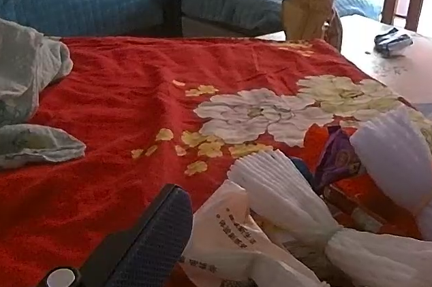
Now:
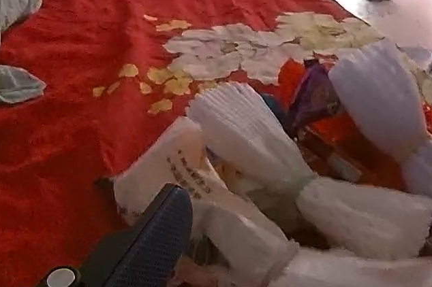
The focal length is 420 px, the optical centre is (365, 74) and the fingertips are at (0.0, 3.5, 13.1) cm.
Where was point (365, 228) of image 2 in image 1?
[386, 270]
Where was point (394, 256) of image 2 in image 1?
out of view
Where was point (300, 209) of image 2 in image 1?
[329, 256]
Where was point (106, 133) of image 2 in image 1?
[149, 192]
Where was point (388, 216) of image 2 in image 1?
[405, 260]
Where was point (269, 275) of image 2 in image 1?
out of view
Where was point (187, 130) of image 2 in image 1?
[233, 193]
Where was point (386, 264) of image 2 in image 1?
out of view
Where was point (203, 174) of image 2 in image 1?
[248, 228]
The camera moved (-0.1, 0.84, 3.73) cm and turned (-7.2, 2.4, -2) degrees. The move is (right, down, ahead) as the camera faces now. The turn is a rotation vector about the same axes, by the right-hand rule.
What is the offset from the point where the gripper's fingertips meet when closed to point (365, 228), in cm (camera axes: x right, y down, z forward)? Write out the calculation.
In image 1: (386, 270)
Lens distortion: too large to triangulate
Depth by eye ≈ 18.4 cm
Right of the camera ≈ 0.0 cm
Down from the camera ≈ 7.1 cm
From the fingertips = (right, down, depth) − fingertips = (0.0, 7.1, 18.4) − (0.0, 3.5, 13.1) = (0.0, 3.6, 5.3) cm
Would closing now pinch that exact spot? no
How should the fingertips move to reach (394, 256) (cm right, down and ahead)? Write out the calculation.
In image 1: out of view, so can't triangulate
Depth by eye ≈ 17.4 cm
Right of the camera ≈ 1.3 cm
Down from the camera ≈ 8.1 cm
From the fingertips = (right, down, depth) − fingertips = (1.3, 8.1, 17.4) − (0.0, 3.5, 13.1) = (1.3, 4.6, 4.3) cm
Would closing now pinch that exact spot? no
